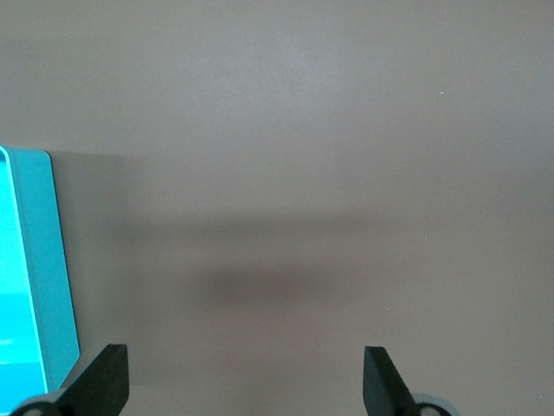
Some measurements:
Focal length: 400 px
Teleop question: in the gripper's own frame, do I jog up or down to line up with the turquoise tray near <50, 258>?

You'd move down.

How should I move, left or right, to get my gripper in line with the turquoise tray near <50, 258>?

Hmm, left.

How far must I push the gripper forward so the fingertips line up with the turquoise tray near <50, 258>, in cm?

34.1 centimeters.

